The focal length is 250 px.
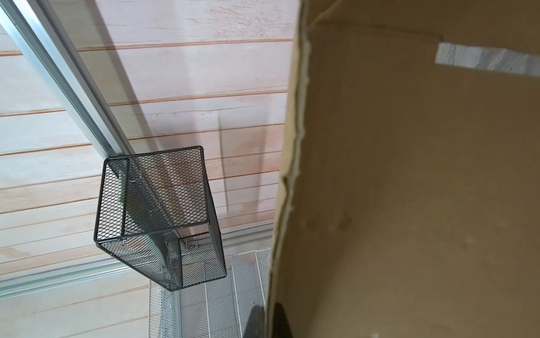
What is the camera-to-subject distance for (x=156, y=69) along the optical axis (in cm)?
30.9

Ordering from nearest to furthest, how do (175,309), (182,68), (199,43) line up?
(199,43) → (182,68) → (175,309)

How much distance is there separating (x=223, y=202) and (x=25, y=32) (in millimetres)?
443

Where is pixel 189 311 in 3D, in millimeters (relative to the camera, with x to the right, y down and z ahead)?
(-211, 347, 643)

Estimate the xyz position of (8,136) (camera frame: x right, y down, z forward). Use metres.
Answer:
(-0.352, -0.041, 0.333)

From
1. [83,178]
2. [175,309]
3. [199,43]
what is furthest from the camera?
[175,309]

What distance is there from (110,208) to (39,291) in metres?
0.588

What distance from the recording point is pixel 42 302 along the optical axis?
62.9cm

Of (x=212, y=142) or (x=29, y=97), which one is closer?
(x=29, y=97)

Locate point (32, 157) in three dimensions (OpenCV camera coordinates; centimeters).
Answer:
(-35.4, -1.6, 36.9)

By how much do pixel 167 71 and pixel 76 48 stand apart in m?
0.092

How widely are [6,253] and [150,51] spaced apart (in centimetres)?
61.4

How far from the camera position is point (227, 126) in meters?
0.411

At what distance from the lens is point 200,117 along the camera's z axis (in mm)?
384

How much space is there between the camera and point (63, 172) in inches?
15.99

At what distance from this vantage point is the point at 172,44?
0.947 feet

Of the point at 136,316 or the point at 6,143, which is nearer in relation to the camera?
the point at 6,143

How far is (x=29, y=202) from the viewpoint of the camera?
443 millimetres

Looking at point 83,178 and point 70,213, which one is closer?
point 83,178

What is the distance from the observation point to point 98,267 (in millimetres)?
670

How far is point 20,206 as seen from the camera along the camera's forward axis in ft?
1.457

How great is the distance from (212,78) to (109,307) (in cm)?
64.3

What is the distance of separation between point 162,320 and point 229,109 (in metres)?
0.532
